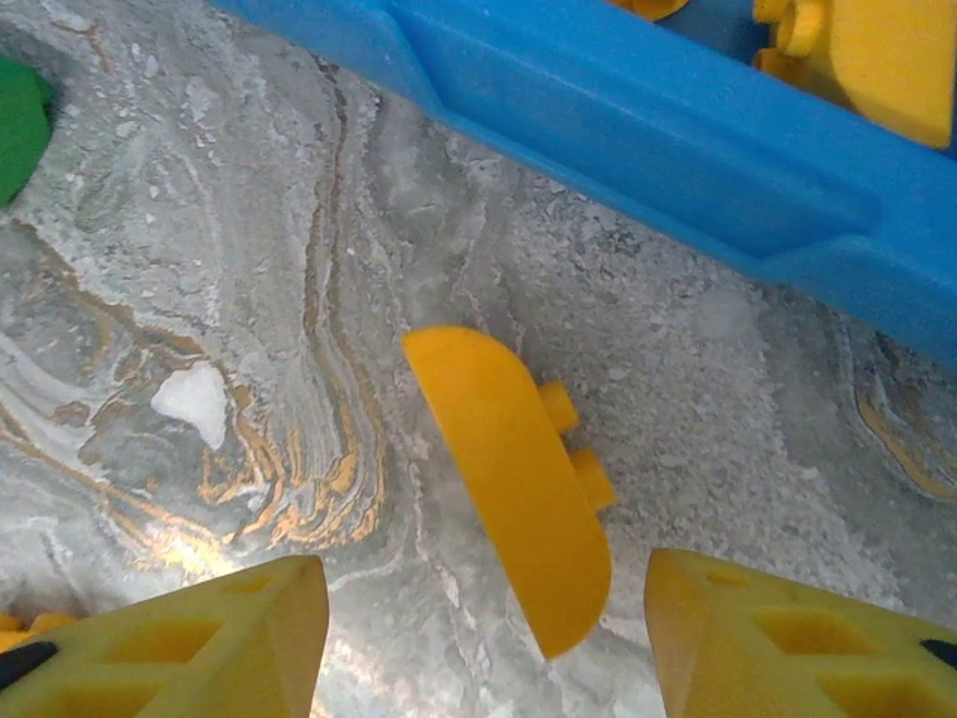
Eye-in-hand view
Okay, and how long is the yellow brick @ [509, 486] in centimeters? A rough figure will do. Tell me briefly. Maybe 6 cm.
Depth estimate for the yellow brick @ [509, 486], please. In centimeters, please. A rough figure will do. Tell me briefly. 10 cm, roughly.
